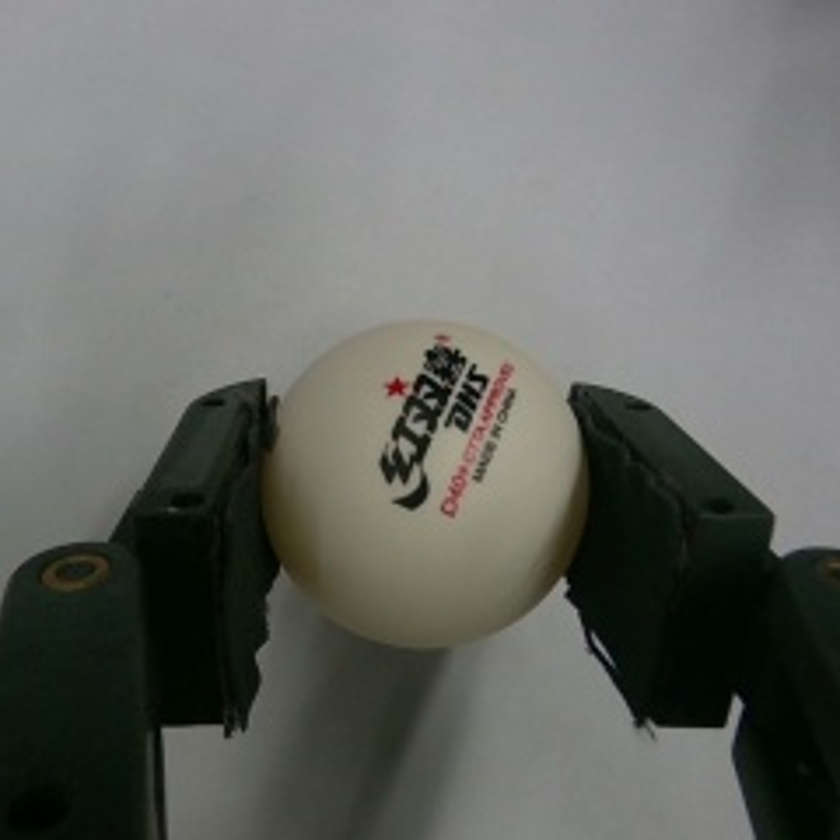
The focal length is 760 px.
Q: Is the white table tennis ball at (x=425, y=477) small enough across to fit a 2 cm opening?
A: no
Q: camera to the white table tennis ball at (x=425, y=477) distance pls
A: about 3 in
